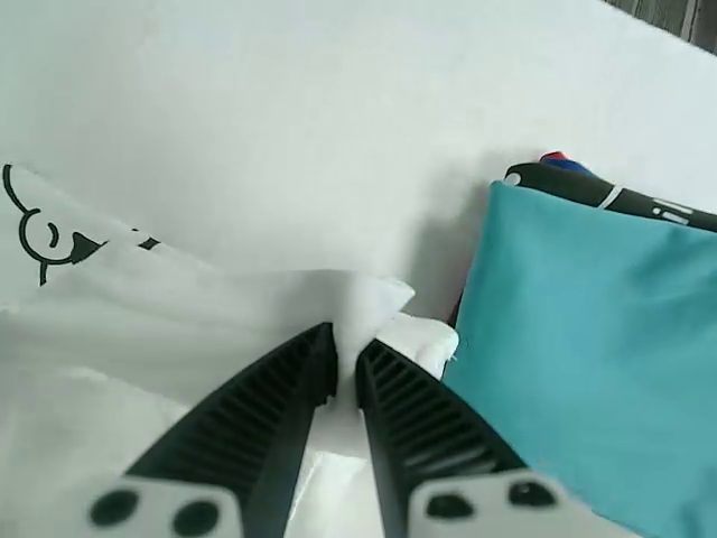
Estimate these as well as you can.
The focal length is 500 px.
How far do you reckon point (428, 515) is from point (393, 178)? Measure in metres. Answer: 0.226 m
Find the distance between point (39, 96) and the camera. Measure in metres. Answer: 0.259 m
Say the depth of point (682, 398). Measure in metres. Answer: 0.213 m
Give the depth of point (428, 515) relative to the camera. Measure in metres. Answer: 0.072 m
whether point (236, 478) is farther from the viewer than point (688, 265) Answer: No
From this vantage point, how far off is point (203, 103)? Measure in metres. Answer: 0.272 m
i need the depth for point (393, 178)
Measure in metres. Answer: 0.281 m
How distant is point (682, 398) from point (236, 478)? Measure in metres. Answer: 0.203 m
